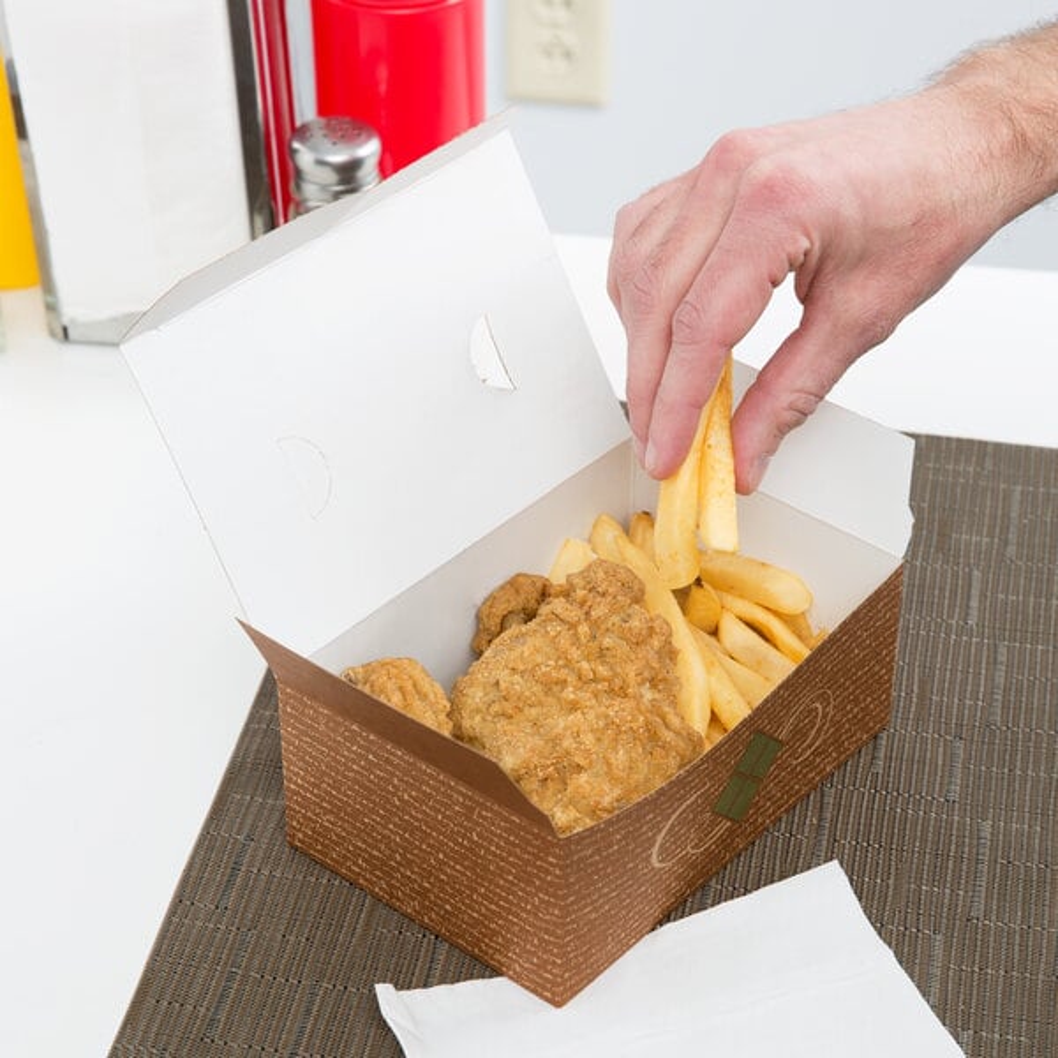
How wide is the white box lid near (x=378, y=385) from the gripper's point of view? Measure in cm. A rough figure will do. Digits only.
15

gripper aperture needed for the pile of french fries near (x=707, y=582)? Measure in cm. A rough figure will do. Digits only.
8

What's the takeout box near (x=450, y=489)'s width? Measure in cm. A rough figure will do. Digits only.
18

What's the actual width across the golden french fry held in fingers near (x=718, y=471)? Measure in cm. A rough figure will do. Digits only.
1

Edge to edge, how wide is the fried chicken piece near (x=579, y=700)? Measure in cm. A rough figure will do. Digits only.
8

The golden french fry held in fingers near (x=718, y=471) — depth? Measure in cm. A rough figure will do. Digits only.
89

